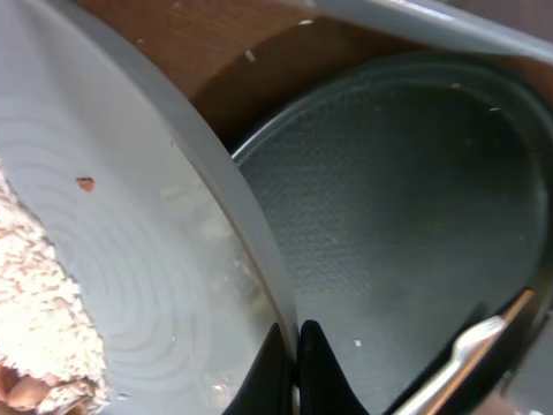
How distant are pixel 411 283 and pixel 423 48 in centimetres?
17.2

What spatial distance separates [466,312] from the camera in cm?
32.6

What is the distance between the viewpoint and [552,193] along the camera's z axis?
301mm

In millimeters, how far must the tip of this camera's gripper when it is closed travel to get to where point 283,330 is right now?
13

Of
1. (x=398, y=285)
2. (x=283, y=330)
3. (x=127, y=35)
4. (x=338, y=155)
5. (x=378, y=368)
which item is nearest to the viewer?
(x=283, y=330)

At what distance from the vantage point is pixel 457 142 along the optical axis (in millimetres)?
256

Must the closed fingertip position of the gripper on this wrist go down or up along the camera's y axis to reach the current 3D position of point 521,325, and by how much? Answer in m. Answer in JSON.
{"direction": "down", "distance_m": 0.085}

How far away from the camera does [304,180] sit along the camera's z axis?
0.229 metres

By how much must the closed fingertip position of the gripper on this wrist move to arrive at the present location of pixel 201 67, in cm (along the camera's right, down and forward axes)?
(-4.3, -10.6, 9.9)

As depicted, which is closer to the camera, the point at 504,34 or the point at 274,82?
the point at 504,34

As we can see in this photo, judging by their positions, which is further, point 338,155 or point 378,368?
point 378,368

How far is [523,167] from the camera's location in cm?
28.5

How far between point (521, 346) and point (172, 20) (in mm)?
427

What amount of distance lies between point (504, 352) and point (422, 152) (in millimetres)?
253

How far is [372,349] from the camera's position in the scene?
304 mm

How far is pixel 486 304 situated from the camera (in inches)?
13.05

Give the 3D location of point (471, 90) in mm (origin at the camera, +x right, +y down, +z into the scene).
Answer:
(131, -79, 242)

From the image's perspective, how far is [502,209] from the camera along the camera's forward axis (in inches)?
11.57

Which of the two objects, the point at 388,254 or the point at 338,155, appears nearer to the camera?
the point at 338,155

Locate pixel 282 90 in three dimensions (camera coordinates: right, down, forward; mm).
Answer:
(4, -66, 211)

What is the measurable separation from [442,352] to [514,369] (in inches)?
4.73

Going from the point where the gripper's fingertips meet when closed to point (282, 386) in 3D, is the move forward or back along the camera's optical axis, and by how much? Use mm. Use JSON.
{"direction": "back", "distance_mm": 30}

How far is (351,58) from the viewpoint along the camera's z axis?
217 millimetres

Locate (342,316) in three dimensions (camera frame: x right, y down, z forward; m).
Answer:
(0.050, 0.082, 0.280)

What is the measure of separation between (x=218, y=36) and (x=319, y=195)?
0.107 metres

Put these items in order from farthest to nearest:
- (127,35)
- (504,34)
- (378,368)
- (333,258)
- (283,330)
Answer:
(378,368) > (333,258) > (127,35) > (504,34) > (283,330)

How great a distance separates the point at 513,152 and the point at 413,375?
0.212m
